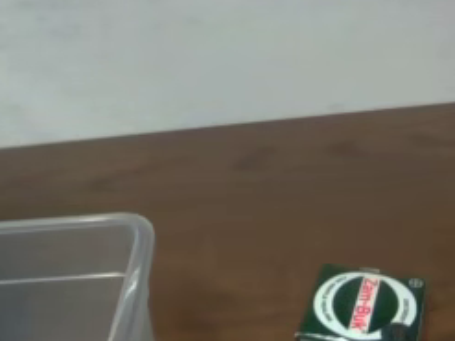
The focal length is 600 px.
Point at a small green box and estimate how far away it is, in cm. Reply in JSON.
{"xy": [363, 316], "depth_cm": 32.1}
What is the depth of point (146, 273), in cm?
25.4
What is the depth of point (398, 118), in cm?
58.7
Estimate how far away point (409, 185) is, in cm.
47.7
